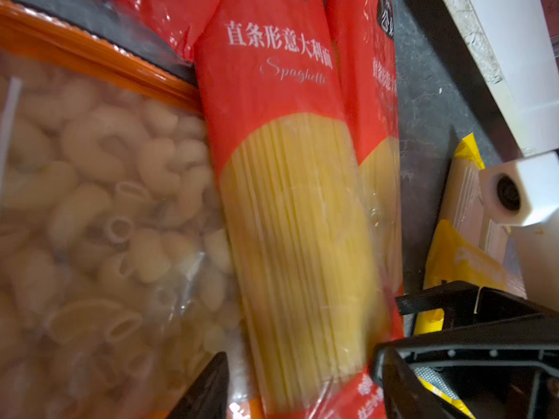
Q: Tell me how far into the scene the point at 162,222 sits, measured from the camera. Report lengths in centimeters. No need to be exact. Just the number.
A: 10
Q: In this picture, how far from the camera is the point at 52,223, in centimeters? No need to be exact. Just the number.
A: 8
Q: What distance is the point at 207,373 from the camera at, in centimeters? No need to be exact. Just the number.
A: 8
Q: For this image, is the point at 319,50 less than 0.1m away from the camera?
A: Nope.
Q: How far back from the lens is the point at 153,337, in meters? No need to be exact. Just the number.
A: 0.09
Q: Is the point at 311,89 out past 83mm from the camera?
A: Yep.
